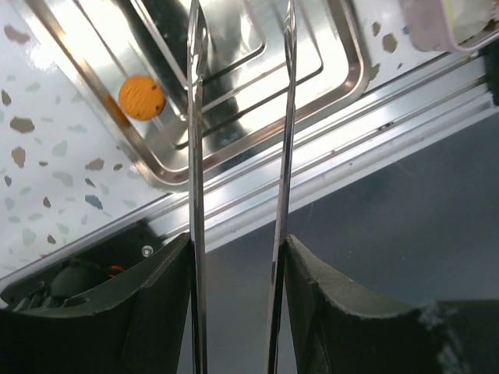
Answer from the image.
From the camera, how far is the orange round sandwich cookie in cm? Number only. Answer: 28.6
left shift needed to align gripper with the orange round sandwich cookie? Answer: yes
